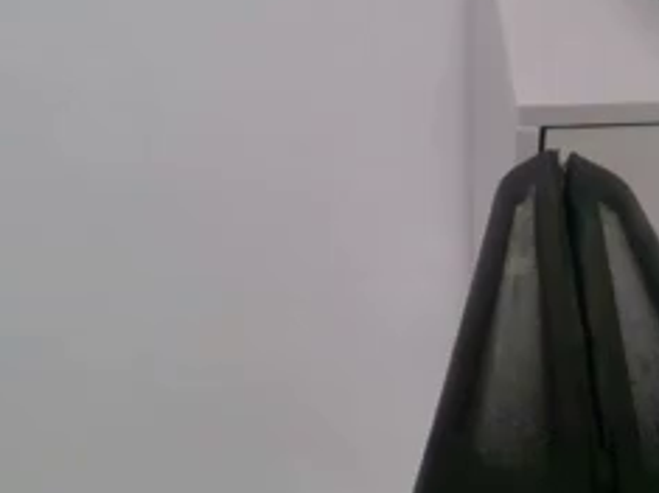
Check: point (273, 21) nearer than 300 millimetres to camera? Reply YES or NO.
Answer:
NO
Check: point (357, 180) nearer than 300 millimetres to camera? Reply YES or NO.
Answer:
NO
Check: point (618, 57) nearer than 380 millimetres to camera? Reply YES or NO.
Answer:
YES
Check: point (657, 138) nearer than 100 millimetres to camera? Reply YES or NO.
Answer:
NO
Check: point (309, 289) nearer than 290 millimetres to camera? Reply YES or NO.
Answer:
NO
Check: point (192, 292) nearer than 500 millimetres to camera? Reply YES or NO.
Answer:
NO
